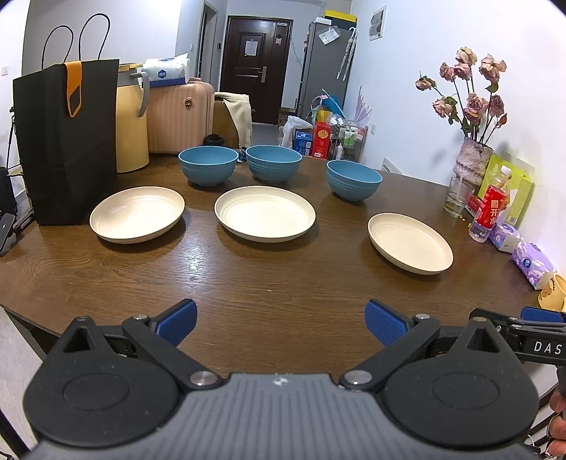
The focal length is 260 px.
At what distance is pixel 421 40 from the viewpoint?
112.2cm

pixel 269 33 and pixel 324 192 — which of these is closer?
pixel 324 192

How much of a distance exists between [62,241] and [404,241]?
0.69 meters

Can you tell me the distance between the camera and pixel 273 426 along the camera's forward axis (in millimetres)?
44

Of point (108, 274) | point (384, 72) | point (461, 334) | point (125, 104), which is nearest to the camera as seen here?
point (461, 334)

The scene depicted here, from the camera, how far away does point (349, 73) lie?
2.73 m

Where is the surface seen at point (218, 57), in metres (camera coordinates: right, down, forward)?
(-1.135, -3.116, 3.750)

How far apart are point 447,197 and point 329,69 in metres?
2.76

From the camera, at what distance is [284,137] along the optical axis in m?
2.41

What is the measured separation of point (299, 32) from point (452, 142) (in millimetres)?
4210

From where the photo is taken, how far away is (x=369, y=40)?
203.0 centimetres

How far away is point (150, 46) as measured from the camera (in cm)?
191.7

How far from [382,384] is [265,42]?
509.7 centimetres

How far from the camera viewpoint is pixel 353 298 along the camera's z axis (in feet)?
1.25

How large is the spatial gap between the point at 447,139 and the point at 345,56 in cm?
234.2

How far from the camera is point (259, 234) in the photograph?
47.4 centimetres

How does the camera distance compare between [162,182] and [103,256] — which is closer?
[103,256]

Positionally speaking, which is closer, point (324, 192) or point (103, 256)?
point (103, 256)

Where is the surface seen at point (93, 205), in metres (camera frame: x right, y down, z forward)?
(-0.429, -0.070, 0.486)

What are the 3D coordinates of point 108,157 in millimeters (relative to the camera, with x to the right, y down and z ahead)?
(-435, -197, 535)

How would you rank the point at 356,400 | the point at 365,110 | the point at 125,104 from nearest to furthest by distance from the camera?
the point at 356,400 < the point at 125,104 < the point at 365,110

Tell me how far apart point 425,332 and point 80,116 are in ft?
1.94

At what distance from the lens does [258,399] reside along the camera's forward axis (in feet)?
0.17
